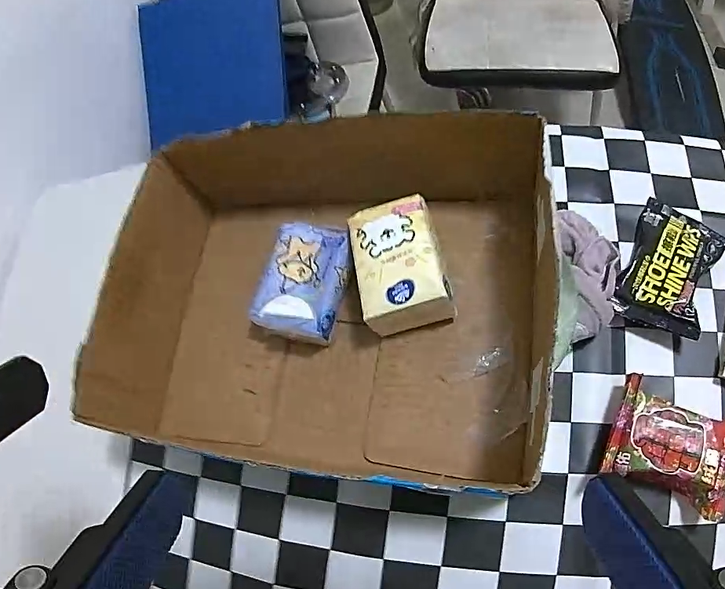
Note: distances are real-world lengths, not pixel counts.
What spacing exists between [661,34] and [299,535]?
1.60 metres

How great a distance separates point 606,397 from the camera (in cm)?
31.6

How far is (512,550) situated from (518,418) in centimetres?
9.8

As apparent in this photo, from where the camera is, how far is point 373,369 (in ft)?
1.22

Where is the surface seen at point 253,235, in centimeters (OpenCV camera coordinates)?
(-10.6, -5.8, 45.5)

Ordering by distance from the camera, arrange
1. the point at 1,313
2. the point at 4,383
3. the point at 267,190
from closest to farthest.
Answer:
the point at 4,383, the point at 267,190, the point at 1,313

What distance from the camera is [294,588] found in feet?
1.05

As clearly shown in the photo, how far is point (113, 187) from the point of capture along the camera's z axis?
1.859 feet

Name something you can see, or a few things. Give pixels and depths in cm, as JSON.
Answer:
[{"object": "red pack", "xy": [675, 445], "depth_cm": 26.8}, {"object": "open cardboard box", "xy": [125, 282], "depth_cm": 37.3}, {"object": "black wipes pack", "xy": [671, 267], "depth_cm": 32.4}, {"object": "crumpled grey cloth", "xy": [588, 267], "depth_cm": 32.9}, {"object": "blue tissue pack", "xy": [300, 282], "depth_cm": 38.3}, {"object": "yellow tissue pack", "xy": [400, 267], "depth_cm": 34.1}]

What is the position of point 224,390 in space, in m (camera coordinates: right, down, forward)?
(-0.121, 0.083, 0.399)

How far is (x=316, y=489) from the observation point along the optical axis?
349 millimetres

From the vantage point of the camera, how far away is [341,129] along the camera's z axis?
1.168 feet

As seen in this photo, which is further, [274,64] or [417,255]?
[274,64]

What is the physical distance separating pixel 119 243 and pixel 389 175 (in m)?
0.24

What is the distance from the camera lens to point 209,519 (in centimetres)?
36.1

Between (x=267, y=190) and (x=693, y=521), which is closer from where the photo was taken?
(x=693, y=521)

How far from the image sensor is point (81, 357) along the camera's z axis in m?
0.33

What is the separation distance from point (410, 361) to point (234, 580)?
0.775 feet
